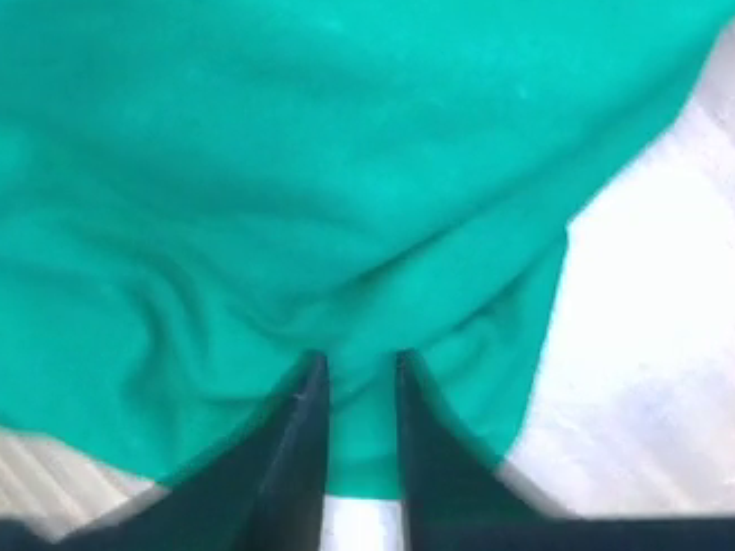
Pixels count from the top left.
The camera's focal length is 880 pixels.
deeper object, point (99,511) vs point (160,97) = Point (99,511)
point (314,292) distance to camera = 0.21 metres
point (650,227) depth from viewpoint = 0.25 metres
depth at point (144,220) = 0.21 metres
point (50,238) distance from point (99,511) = 0.10 metres
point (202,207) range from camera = 0.20 metres
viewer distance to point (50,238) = 0.20 metres
